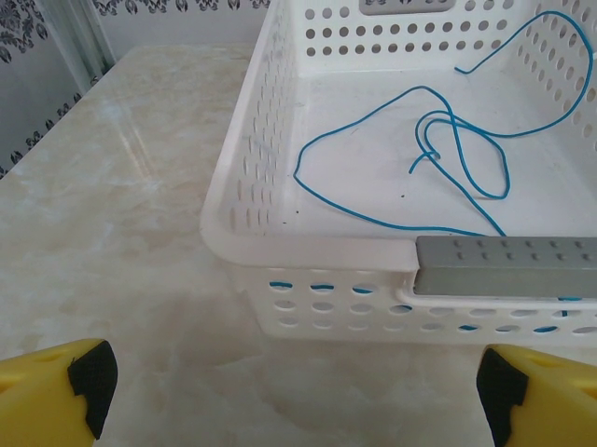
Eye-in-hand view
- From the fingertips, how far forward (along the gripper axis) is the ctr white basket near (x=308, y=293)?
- 0.035 meters
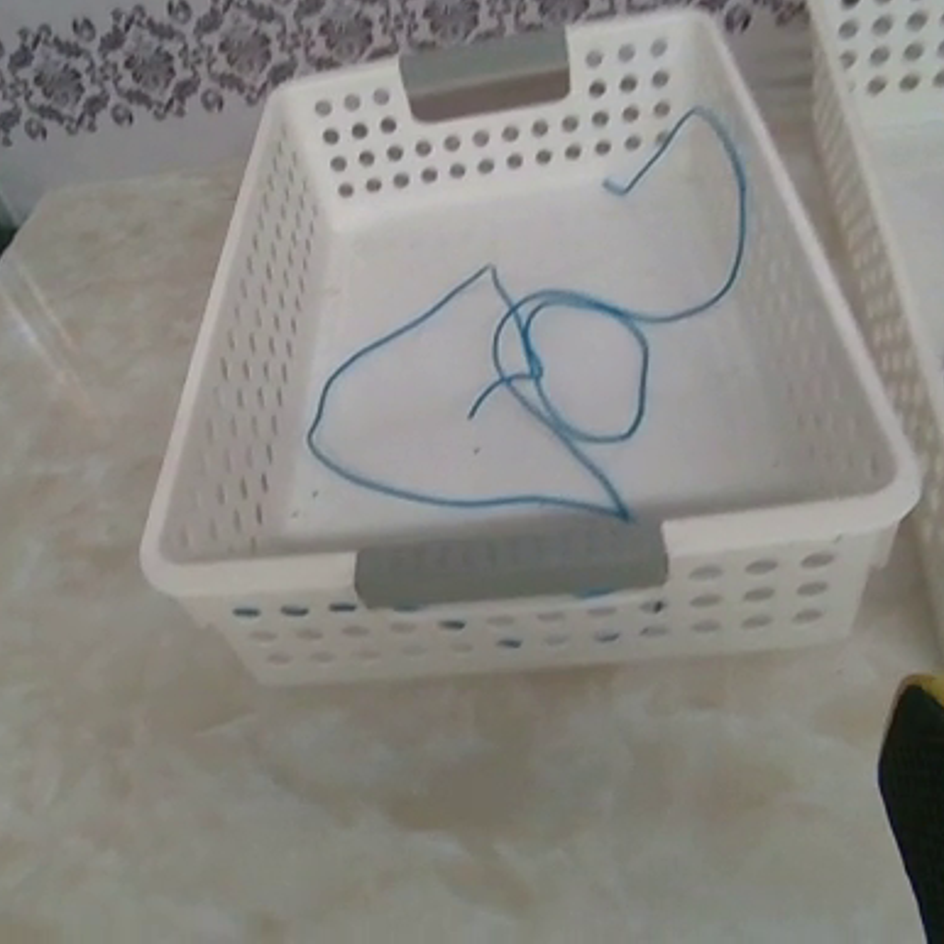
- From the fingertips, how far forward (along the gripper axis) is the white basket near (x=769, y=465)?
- 0.224 meters
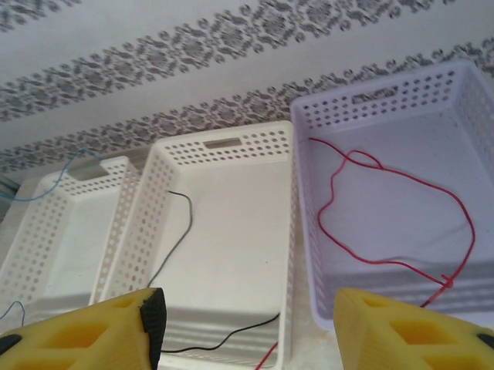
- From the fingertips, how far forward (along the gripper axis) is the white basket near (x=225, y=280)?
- 0.274 meters
